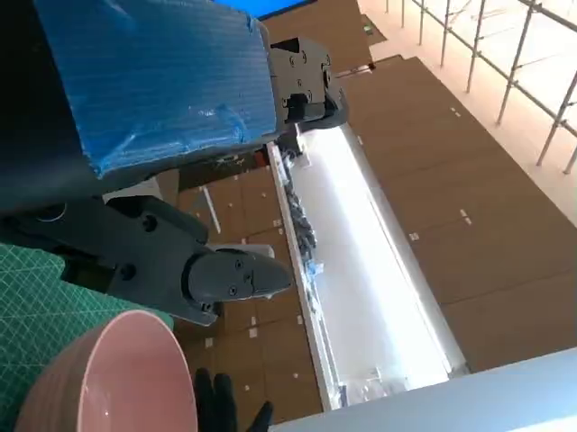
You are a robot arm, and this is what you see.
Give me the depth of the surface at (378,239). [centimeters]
255.5
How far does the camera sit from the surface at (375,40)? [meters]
4.406
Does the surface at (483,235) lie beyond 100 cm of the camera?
yes
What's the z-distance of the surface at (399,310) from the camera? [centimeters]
218.0
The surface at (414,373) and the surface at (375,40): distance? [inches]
156.8
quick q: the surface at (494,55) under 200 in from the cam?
yes
